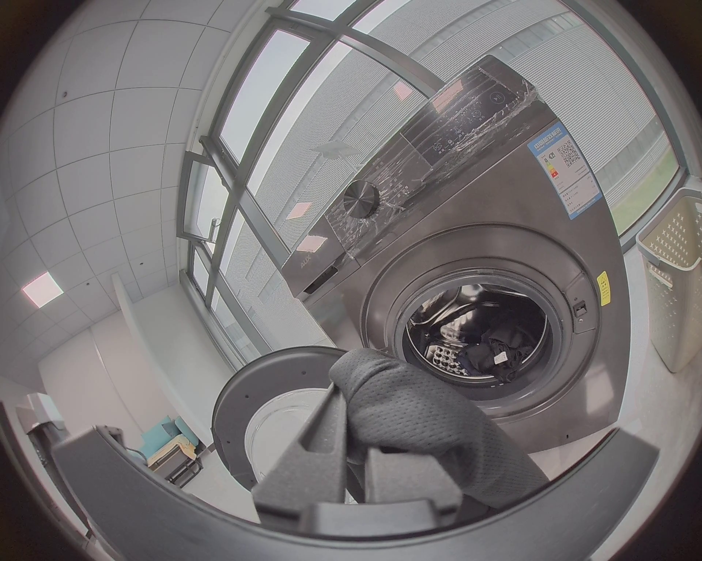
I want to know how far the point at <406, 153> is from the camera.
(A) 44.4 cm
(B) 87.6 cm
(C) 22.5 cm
(C) 22.5 cm
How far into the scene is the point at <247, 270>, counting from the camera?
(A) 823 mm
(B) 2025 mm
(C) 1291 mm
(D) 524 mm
(B) 2025 mm
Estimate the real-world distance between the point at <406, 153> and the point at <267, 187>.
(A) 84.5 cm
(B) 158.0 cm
(B) 158.0 cm
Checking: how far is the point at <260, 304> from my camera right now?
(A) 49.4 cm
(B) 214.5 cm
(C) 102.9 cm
(B) 214.5 cm
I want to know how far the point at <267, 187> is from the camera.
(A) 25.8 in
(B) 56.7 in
(B) 56.7 in
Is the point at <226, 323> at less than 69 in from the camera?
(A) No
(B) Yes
(A) No
